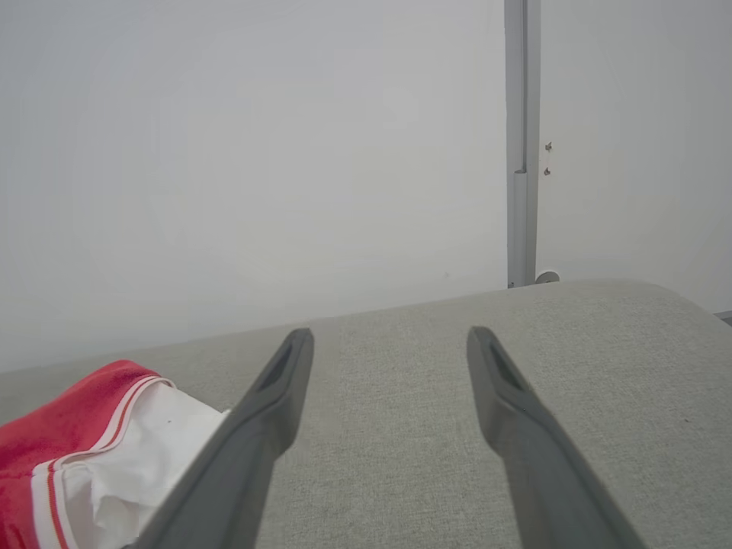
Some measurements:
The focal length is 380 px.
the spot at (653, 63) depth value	54 centimetres
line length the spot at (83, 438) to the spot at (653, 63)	83 centimetres
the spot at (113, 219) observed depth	57 centimetres
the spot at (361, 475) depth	26 centimetres
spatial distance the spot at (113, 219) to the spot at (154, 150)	13 centimetres
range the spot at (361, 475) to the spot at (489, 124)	48 centimetres
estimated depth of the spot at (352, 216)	58 centimetres
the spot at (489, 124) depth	53 centimetres
